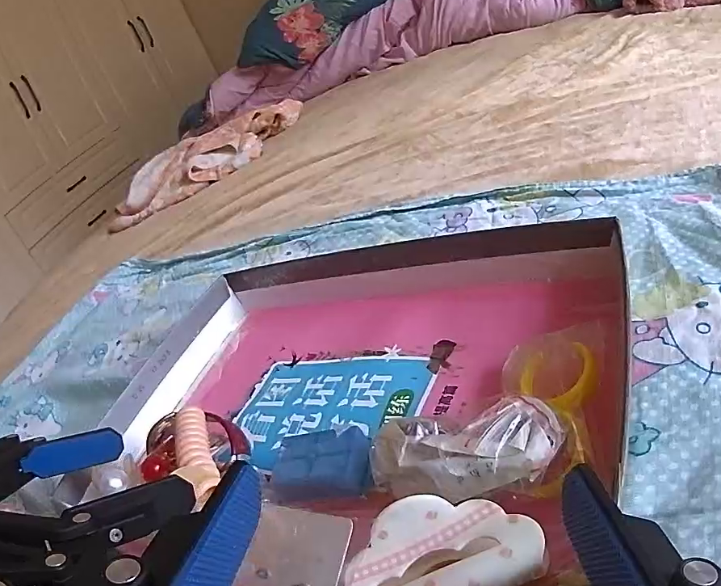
Distance from camera: which is greater, the point at (664, 302) or the point at (308, 361)?
Answer:
point at (308, 361)
At what distance from the camera does the point at (224, 111) appear (cm)? Round it. Digits only.
Answer:
139
Is the point at (132, 112) or the point at (581, 72) the nearer one?
Answer:
point at (581, 72)
closest to cam between the point at (555, 11) and the point at (204, 475)?
Answer:
point at (204, 475)
The point at (664, 302) to the point at (132, 112), how far (cm)? Round it. Digits only.
Answer:
270
